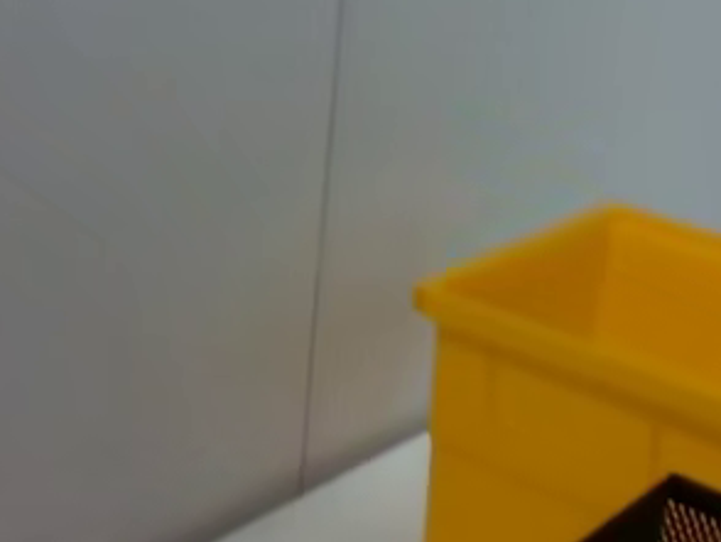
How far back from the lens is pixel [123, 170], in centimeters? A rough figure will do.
Around 50 centimeters.
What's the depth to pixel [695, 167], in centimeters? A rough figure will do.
The depth is 84 centimeters.
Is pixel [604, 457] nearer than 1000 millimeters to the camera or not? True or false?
True.
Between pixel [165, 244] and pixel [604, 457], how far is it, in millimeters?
About 166 millimeters.
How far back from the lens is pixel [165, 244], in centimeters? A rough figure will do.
52 centimeters, roughly.
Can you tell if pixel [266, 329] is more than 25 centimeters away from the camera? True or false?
True.
